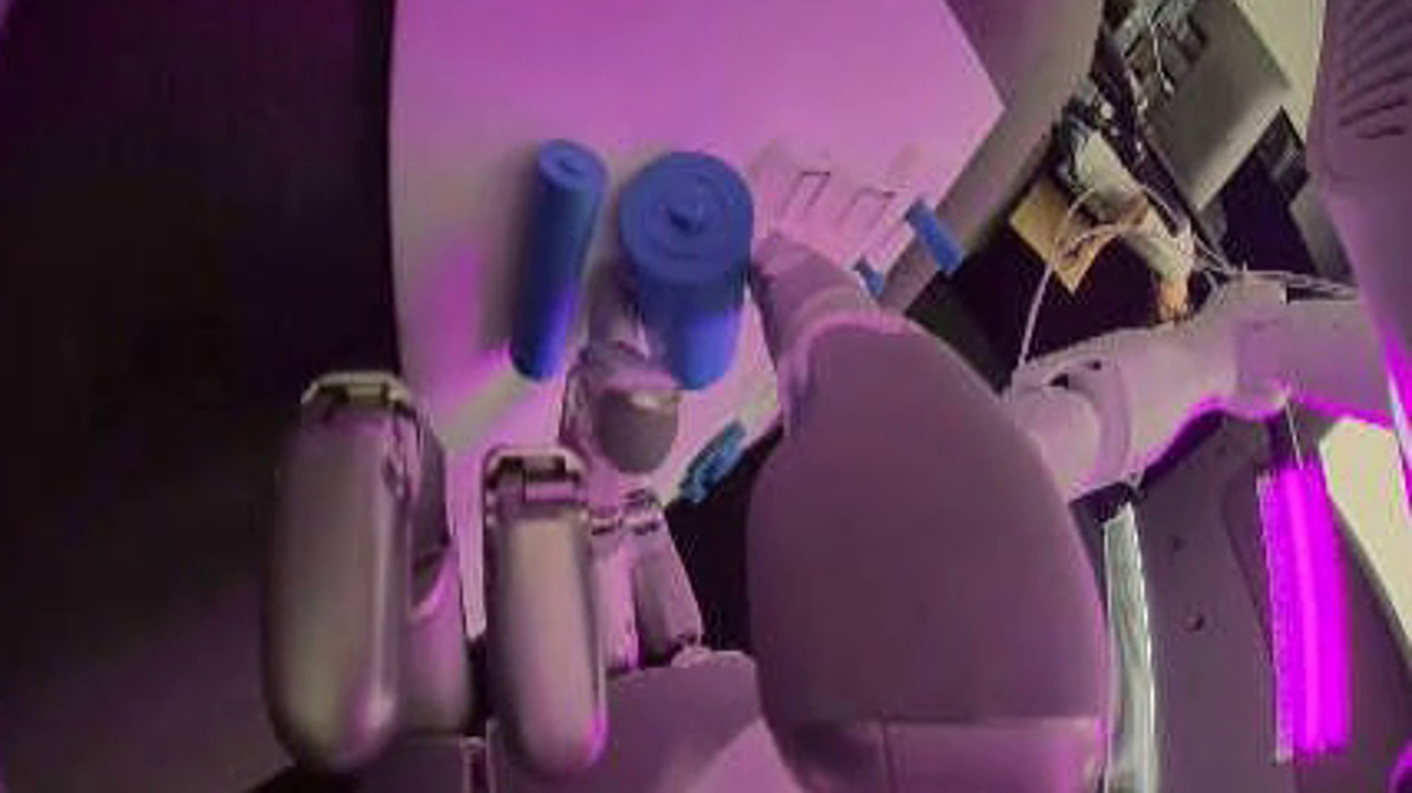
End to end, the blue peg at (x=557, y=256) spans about 5 centimeters.
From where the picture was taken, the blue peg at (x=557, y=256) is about 9 centimeters away.
